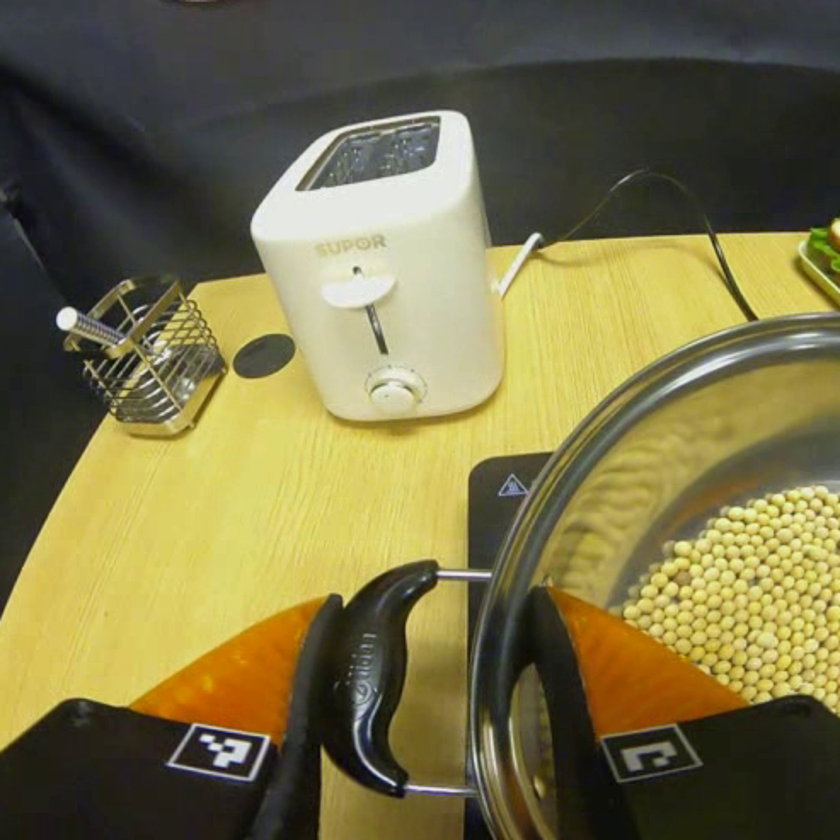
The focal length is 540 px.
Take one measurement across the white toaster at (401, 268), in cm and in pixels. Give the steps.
True size: about 10.4 cm
Opposite edges: (276, 289), (486, 254)
Size in the image = sqrt((486 - 276)^2 + (289 - 254)^2) = 213 px
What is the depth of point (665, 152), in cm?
47.2
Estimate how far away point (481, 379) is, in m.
0.311
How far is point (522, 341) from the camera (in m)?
0.378
